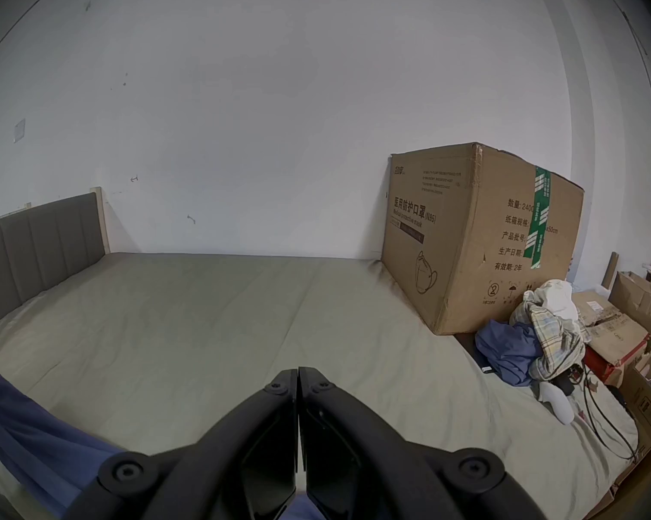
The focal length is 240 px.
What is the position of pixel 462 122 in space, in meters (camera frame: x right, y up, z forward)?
(0.693, 0.675, 0.977)

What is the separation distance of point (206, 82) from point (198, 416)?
124.3 centimetres

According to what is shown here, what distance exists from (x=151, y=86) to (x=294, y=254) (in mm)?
1144

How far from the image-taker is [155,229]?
1.044 m

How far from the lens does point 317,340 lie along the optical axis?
56.3cm

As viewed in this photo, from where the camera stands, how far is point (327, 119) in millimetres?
956

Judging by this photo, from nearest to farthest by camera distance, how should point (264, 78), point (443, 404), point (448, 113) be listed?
point (443, 404) → point (264, 78) → point (448, 113)

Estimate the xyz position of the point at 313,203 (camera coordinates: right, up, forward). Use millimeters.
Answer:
(-53, 253, 1080)

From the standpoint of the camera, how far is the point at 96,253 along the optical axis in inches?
36.11

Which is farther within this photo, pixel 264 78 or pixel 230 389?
pixel 264 78

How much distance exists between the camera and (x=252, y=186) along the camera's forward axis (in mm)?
1030

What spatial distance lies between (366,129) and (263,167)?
48.8 cm

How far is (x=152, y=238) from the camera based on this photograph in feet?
3.469

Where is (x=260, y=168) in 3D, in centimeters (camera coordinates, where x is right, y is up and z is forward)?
(-28.0, 40.5, 100.7)

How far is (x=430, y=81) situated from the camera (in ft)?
2.953

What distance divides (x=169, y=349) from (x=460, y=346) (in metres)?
0.721

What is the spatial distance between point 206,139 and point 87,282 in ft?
2.684

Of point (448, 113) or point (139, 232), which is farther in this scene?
point (139, 232)

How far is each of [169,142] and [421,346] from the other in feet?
4.238

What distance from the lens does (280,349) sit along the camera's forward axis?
0.516 metres

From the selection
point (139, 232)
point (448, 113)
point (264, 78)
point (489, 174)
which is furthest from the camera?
point (139, 232)

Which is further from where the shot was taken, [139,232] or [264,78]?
[139,232]

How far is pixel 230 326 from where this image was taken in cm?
57.8
